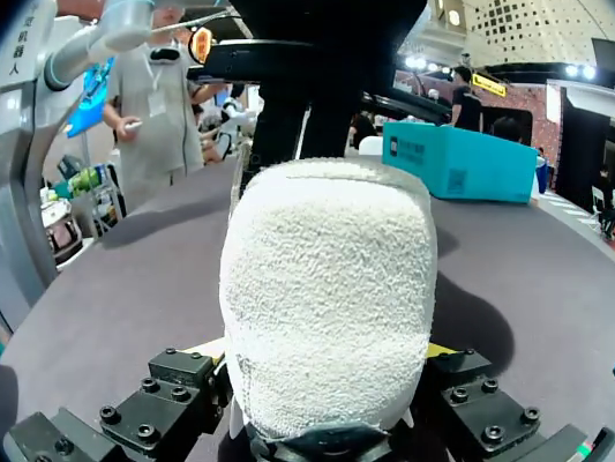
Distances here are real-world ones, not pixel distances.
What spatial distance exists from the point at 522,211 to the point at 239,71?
1.810 ft

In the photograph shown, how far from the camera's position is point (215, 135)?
9.837 feet

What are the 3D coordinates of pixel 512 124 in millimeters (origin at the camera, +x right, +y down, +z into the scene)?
(1325, -746, 1053)

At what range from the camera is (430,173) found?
433 millimetres

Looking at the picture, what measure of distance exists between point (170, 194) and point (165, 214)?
16.7 centimetres

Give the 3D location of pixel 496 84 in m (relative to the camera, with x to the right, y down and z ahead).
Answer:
(4.433, -3.680, 3.706)

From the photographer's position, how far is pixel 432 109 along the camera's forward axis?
10.0cm

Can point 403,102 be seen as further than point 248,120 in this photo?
No

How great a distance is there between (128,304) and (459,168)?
0.534 metres

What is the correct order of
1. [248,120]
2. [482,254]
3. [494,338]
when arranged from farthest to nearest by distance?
[248,120] > [482,254] > [494,338]

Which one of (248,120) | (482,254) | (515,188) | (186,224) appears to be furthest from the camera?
(248,120)

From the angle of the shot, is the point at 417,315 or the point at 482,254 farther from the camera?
the point at 482,254

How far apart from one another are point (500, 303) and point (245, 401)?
0.703ft

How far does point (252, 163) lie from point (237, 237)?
0.190 ft

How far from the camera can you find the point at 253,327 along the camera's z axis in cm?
5.9

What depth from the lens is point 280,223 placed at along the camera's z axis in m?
0.060

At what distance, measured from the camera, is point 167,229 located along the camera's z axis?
1.105ft

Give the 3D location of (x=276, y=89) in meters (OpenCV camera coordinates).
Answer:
(-0.015, -0.065, 0.097)

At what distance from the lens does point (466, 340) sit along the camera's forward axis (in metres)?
0.132

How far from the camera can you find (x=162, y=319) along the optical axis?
0.166 metres

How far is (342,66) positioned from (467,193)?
17.14 inches

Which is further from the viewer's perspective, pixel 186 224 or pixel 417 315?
pixel 186 224

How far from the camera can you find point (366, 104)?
106 mm
